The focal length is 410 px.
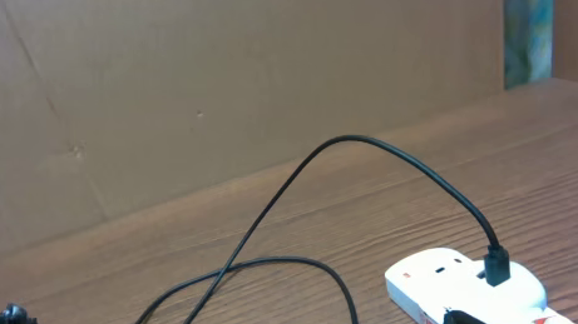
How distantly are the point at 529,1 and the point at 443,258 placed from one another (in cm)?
50.6

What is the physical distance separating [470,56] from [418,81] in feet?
0.278

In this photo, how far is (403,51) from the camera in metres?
0.621

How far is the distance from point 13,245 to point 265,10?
525 mm

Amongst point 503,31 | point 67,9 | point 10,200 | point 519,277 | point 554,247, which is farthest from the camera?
point 503,31

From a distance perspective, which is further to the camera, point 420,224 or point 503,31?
point 503,31

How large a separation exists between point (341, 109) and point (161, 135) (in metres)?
0.273

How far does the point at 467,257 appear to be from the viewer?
1.185 feet

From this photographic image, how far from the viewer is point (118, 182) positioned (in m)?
0.595

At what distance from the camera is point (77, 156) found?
570 millimetres

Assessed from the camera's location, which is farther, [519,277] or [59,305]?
[59,305]

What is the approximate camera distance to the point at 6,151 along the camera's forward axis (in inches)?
21.52

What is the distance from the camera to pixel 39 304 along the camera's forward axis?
1.462 feet

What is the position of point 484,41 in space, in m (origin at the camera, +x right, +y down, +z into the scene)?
(0.285, -0.177, 0.642)

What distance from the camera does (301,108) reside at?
2.025 ft

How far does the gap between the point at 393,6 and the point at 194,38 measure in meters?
0.279

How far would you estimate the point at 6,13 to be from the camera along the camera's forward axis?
0.496 metres

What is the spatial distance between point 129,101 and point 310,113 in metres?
0.264

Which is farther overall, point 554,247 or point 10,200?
point 10,200

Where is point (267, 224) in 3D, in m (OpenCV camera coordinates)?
(-0.027, 0.075, 0.485)

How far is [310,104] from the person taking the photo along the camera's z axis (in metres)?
0.619

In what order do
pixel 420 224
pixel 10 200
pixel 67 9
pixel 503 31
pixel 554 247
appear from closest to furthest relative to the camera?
pixel 554 247 → pixel 420 224 → pixel 67 9 → pixel 10 200 → pixel 503 31

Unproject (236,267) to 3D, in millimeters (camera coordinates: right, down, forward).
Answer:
(-56, 111, 420)
